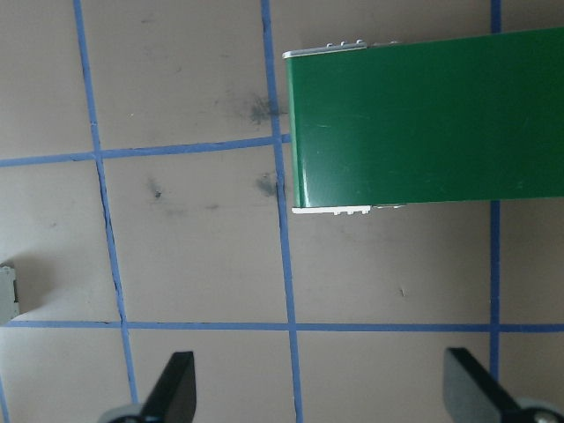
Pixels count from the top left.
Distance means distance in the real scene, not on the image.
Measured point to point, pixel (445, 266) and pixel (53, 20) are 575 millimetres apart.
Of pixel (252, 226) and pixel (410, 39), the more remote from the camera is pixel (252, 226).
The distance between the camera and pixel (53, 20) comes out to 519 millimetres.
From the lens, pixel (15, 89) is about 546 millimetres away.
Of pixel (445, 266) and pixel (374, 73), the more remote from the camera is pixel (445, 266).
